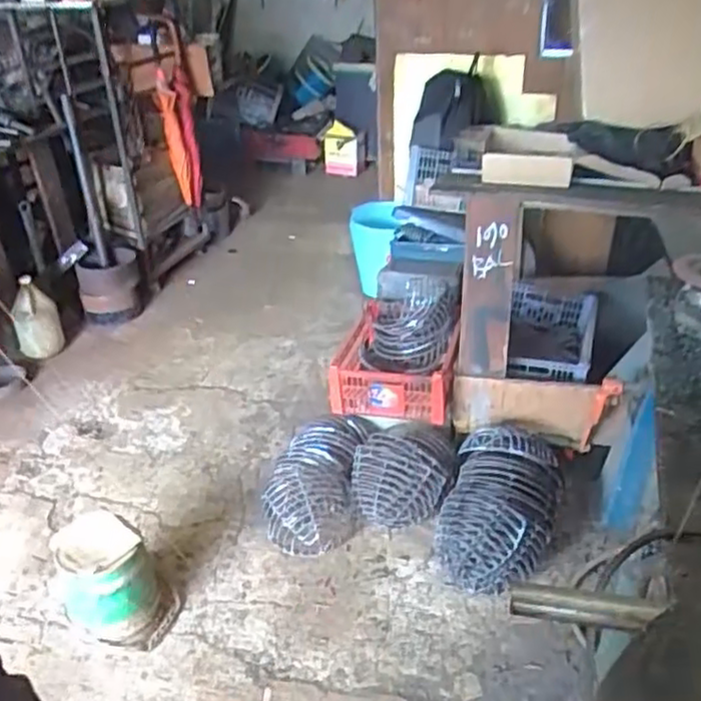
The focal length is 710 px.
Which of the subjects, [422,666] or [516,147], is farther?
[516,147]

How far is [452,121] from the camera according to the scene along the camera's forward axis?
241.5 centimetres

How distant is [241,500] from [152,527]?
235 millimetres

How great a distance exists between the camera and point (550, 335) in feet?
7.333

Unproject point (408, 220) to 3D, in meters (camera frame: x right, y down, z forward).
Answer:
(0.187, -0.422, 2.321)

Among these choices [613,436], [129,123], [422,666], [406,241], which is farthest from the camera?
[129,123]

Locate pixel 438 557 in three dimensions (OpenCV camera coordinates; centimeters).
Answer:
(20.2, 47.7, 164.5)

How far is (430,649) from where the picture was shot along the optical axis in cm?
148.8

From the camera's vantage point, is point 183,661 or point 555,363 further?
point 555,363

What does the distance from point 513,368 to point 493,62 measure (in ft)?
3.870

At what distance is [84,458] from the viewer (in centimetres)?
203.0

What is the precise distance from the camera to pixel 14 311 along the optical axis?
240.9 centimetres

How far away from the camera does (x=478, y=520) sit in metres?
1.609

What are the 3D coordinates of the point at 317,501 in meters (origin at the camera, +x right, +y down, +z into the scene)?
(-0.081, 0.377, 1.784)

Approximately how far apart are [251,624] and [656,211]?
1.294 meters

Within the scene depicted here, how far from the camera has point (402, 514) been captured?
173.8 cm

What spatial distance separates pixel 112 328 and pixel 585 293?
68.55 inches

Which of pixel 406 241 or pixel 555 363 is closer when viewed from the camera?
pixel 555 363

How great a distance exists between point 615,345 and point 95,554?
1.562m

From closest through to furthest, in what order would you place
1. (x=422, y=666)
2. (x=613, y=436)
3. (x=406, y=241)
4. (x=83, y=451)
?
(x=422, y=666)
(x=613, y=436)
(x=83, y=451)
(x=406, y=241)

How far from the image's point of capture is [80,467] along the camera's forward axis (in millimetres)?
2011

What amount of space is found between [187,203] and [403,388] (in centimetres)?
136.9

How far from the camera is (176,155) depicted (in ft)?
8.693
